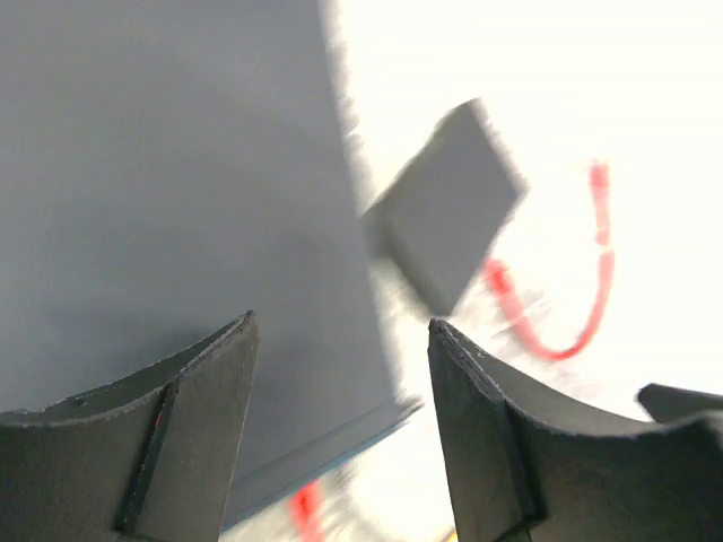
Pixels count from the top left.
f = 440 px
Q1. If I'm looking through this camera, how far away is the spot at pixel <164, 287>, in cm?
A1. 19.2 centimetres.

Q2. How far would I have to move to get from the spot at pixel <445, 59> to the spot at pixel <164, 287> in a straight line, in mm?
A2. 308 millimetres.

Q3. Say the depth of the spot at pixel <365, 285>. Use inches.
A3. 10.3 inches.

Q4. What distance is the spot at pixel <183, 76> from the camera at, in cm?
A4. 20.0 centimetres.

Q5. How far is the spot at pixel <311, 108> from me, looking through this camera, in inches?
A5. 9.5 inches.

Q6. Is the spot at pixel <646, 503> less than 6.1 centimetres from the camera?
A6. Yes.

